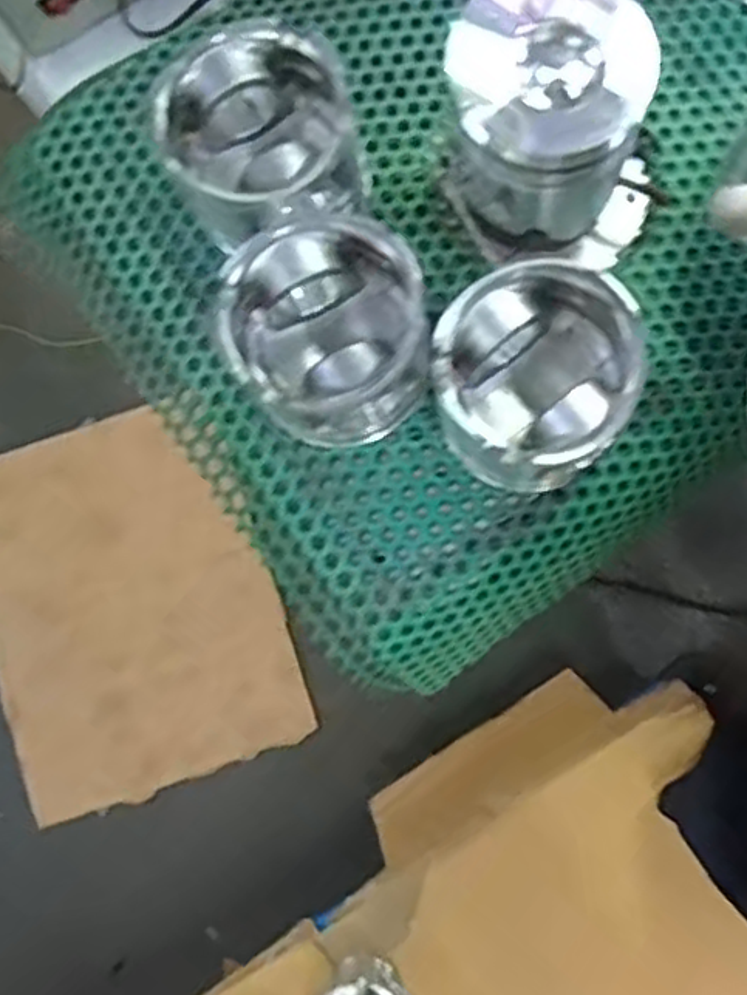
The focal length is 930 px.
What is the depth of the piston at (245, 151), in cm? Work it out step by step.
Opposite edges: (220, 31), (284, 221)
Physical size ≈ 10.0 cm
Apparent size = sqrt((284 - 220)^2 + (221 - 31)^2) = 200 px
Distance = focal length * physical size / apparent size = 930 * 10.0 / 200 = 46.5 cm
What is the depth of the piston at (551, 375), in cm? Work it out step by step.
Opposite edges: (538, 258), (537, 494)
Physical size ≈ 11.5 cm
Apparent size = sqrt((538 - 537)^2 + (494 - 258)^2) = 236 px
Distance = focal length * physical size / apparent size = 930 * 11.5 / 236 = 45.3 cm
